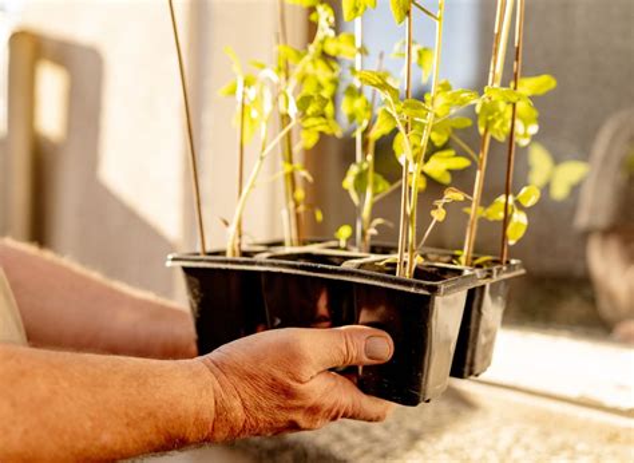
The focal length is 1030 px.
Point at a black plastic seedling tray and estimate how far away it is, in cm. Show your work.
Pixel: (336, 305)
Edge pixels: (167, 262), (456, 335)
Apparent span = √((456 - 167)² + (335 - 262)²) = 298 px
Physical span ≈ 21.5 cm
Distance from the camera = focal length · physical span / apparent span = 1030 · 21.5 / 298 = 74.3 cm
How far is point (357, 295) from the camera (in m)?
0.727
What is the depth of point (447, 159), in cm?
75.6
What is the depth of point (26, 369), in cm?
66.7
